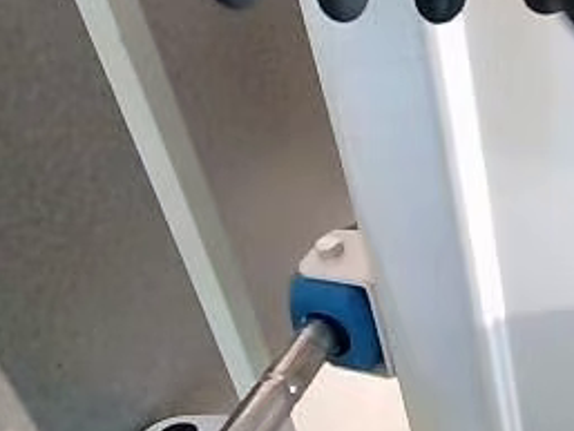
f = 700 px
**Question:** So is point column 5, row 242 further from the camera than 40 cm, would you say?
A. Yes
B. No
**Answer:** A

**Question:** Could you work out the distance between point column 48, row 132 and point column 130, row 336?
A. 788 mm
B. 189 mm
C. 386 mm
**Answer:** B

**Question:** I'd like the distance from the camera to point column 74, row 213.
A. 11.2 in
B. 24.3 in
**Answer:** B

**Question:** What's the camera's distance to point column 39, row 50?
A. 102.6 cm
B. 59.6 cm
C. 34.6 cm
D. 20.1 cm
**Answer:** B

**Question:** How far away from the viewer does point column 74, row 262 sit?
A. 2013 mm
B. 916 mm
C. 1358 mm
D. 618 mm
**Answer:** D

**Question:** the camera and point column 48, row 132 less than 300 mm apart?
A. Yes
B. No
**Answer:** B

